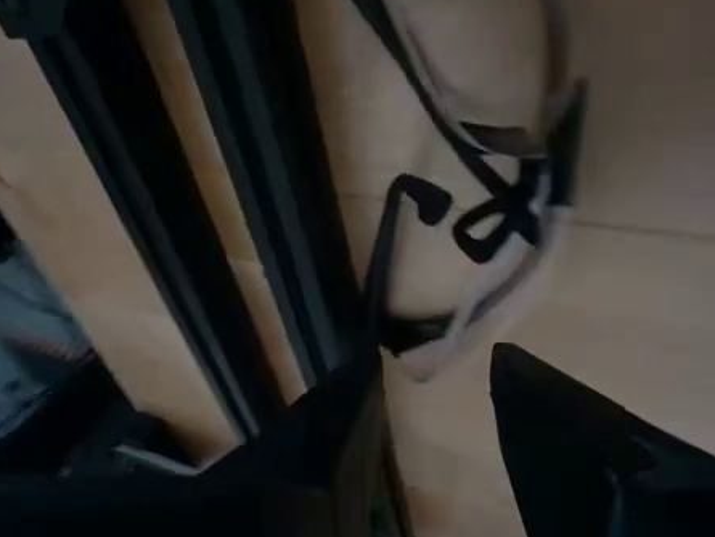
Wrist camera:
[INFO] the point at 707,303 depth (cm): 12
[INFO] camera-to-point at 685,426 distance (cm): 15
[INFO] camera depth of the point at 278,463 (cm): 6
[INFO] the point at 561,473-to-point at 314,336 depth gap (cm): 11
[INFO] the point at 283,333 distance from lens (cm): 21
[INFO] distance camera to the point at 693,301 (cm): 12
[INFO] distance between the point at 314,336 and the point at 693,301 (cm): 11
